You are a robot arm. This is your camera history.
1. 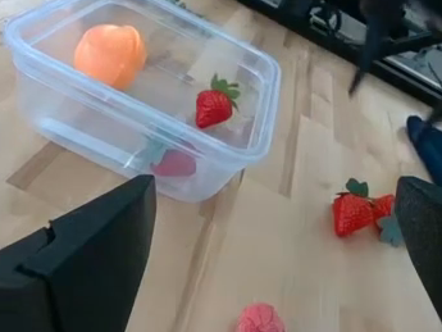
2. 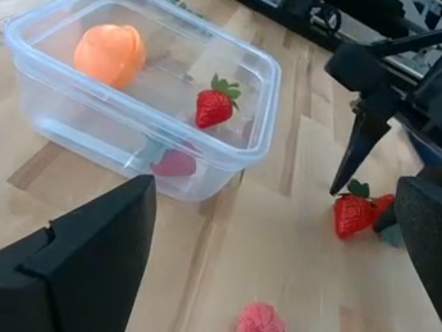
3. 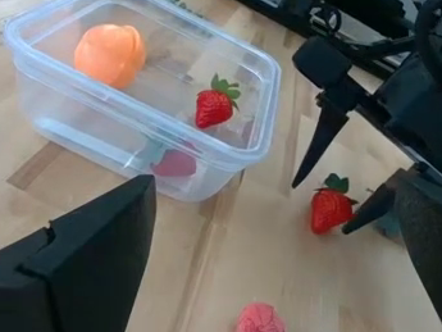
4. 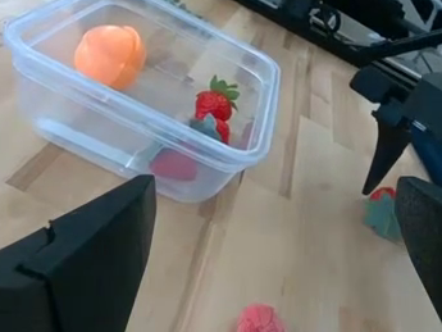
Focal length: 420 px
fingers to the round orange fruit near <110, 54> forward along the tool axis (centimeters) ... 21.6
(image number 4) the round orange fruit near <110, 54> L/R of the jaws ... left
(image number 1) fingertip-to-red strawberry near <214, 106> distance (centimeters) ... 22.6
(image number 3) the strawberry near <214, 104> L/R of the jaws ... left
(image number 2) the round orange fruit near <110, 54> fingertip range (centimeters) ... 24.2
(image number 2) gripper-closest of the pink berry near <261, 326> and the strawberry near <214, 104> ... pink berry
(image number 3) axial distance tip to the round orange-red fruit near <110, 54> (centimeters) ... 21.5
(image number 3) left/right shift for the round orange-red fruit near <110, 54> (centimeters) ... left: 10.9
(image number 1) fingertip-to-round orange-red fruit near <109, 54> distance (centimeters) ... 24.2
